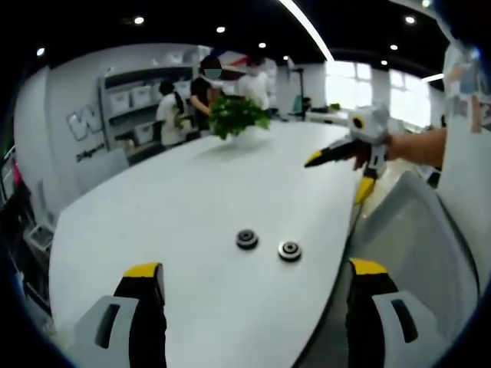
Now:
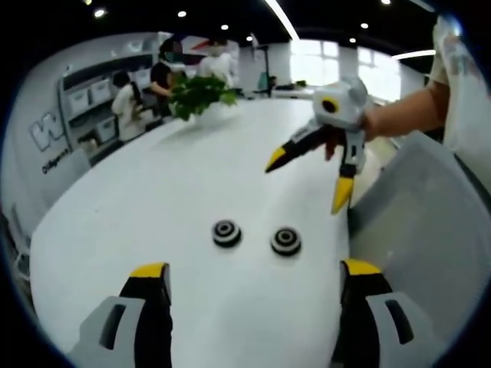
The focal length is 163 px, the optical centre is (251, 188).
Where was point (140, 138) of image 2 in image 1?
[178, 148]
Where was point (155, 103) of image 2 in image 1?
[193, 114]
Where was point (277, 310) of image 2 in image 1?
[273, 301]
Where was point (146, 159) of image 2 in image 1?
[184, 170]
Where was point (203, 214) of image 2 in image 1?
[231, 223]
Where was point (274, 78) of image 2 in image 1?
[309, 100]
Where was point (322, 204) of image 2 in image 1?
[328, 227]
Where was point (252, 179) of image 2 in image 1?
[274, 200]
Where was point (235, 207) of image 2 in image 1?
[257, 221]
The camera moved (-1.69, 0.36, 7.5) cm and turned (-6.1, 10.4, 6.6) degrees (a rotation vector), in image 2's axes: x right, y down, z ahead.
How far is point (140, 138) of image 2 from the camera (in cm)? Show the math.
Same point in image 1: (178, 148)
Lens distortion: too large to triangulate
Estimated depth ~ 87.6 cm
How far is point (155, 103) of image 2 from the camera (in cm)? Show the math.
Same point in image 1: (193, 114)
Lens distortion: too large to triangulate
Estimated depth ~ 217.9 cm
